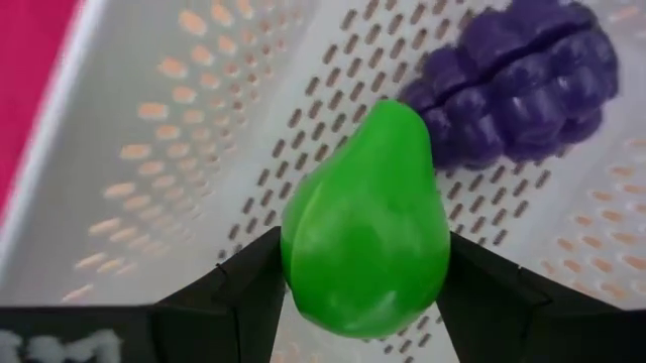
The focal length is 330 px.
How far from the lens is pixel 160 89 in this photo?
0.240 feet

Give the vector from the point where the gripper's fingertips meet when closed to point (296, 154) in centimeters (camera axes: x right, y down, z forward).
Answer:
(-2.2, -3.0, 3.1)

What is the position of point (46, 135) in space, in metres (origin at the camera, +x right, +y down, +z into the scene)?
(-0.046, -0.008, 0.054)

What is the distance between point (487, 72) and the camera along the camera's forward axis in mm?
93

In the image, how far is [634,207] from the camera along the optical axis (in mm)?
109

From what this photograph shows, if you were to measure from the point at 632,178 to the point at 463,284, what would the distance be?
8.7 centimetres

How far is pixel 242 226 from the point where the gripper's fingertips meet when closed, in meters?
0.063

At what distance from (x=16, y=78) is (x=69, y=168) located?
0.384 ft

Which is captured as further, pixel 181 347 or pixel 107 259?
pixel 107 259

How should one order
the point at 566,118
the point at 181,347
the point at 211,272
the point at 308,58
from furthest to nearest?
the point at 308,58 > the point at 566,118 > the point at 211,272 > the point at 181,347

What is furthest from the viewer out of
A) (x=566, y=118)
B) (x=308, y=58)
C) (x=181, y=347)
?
(x=308, y=58)

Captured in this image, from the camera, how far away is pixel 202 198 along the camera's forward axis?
0.129 m

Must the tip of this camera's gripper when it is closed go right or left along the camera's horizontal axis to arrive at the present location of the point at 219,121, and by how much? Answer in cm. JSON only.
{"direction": "left", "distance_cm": 4.6}

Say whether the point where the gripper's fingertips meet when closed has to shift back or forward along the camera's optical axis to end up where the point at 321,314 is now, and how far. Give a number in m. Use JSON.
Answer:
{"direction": "back", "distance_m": 0.030}

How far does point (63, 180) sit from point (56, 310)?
0.037 m

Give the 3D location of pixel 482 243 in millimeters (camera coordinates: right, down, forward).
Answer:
(69, 27, 140)

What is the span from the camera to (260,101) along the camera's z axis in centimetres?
13.0

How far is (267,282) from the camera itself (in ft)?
0.257

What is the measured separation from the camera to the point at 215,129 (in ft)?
0.360

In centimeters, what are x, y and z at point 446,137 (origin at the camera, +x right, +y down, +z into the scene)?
(4.0, -1.5, 10.6)

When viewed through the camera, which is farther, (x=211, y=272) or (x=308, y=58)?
(x=308, y=58)

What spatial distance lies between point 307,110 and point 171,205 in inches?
2.53

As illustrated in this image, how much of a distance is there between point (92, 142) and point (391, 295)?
7.0 centimetres

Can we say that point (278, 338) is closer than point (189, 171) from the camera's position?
No

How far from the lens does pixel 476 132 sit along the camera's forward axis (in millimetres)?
99

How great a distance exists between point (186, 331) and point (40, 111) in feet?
0.488

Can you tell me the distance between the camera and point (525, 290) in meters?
0.062
